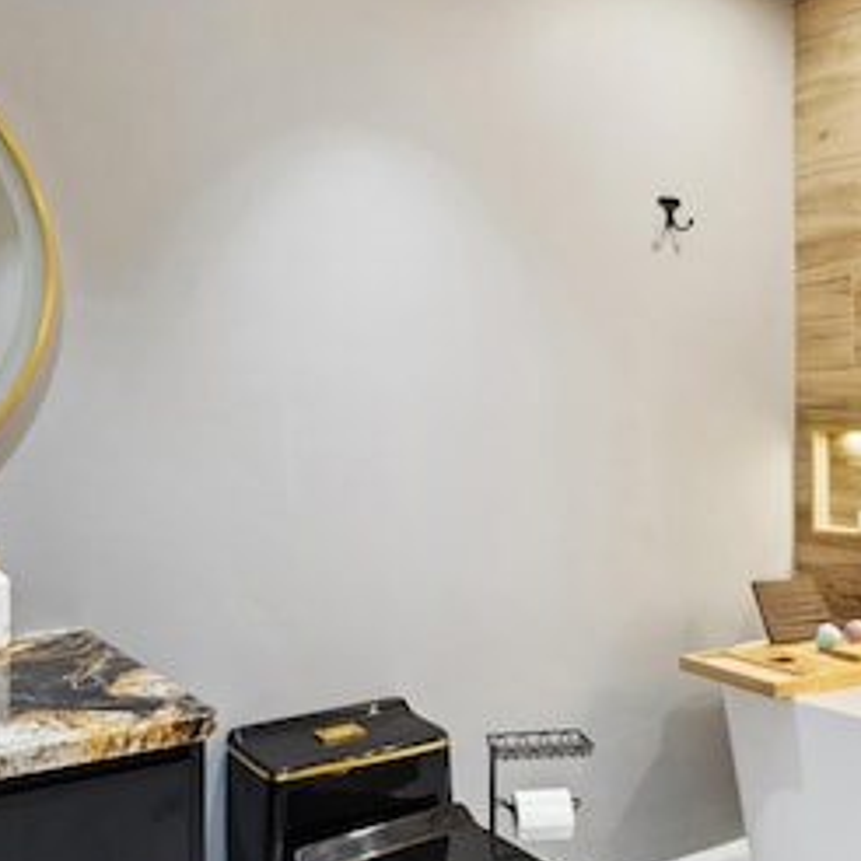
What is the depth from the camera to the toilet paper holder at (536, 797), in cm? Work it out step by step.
Edge pixels: (540, 728), (540, 839)
Real size parallel to the image plane ≈ 24.0 cm
Size in pixels = 839 - 728 = 111 px
Focal length ≈ 1050 px
Distance from the camera = focal length · real size / size in pixels = 1050 · 24.0 / 111 = 227.0 cm
